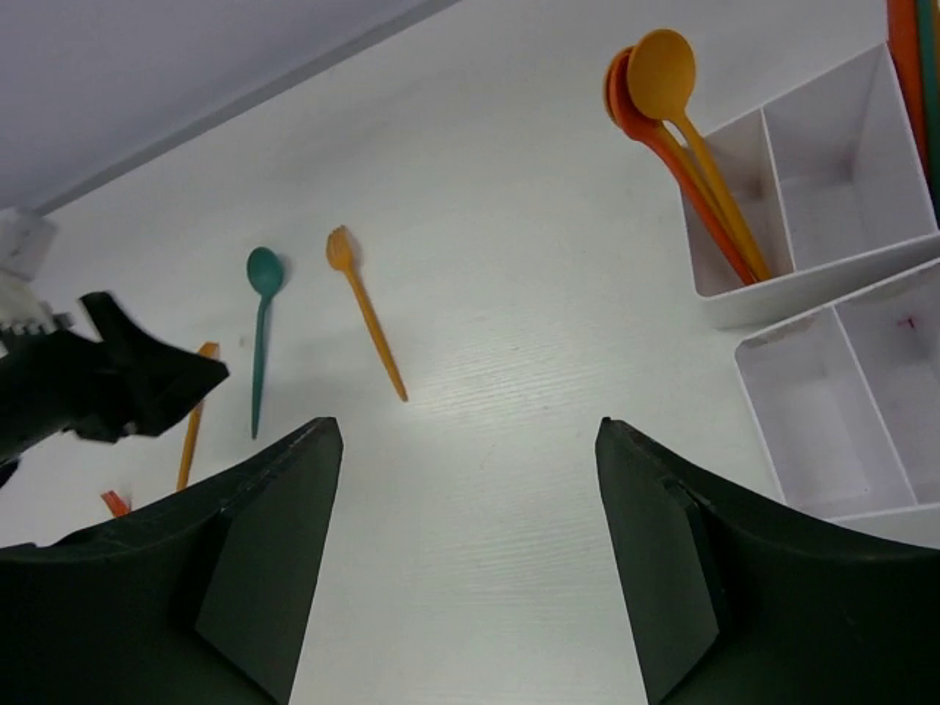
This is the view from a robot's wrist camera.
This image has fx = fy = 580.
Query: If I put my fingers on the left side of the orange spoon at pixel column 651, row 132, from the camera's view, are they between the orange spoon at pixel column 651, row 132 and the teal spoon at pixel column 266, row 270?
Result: yes
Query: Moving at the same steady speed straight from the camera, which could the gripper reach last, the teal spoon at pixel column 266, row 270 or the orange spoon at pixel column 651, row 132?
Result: the teal spoon
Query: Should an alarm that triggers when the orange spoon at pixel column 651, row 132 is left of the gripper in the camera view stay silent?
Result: yes
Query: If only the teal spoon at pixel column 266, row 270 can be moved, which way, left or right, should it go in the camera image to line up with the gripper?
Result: right
